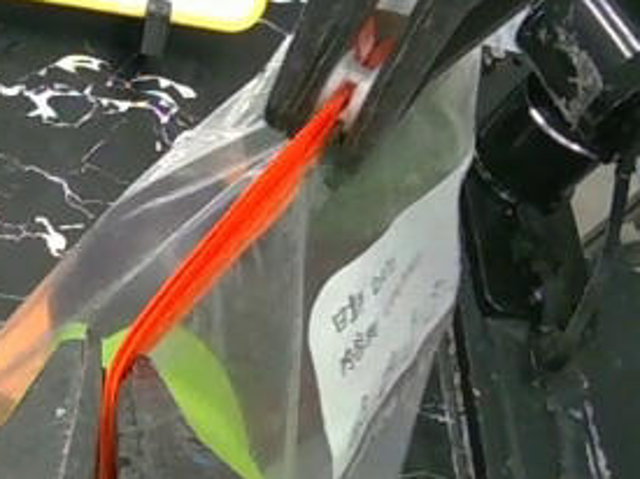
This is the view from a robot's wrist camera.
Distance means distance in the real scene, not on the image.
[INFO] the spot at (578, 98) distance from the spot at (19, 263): 10.9 inches
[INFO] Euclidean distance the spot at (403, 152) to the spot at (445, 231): 1.4 inches
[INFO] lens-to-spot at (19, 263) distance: 17.7 inches
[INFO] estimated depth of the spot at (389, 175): 9.2 inches
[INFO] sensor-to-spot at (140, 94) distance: 21.2 inches
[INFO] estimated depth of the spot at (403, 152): 9.3 inches
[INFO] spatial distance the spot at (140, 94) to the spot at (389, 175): 13.0 inches
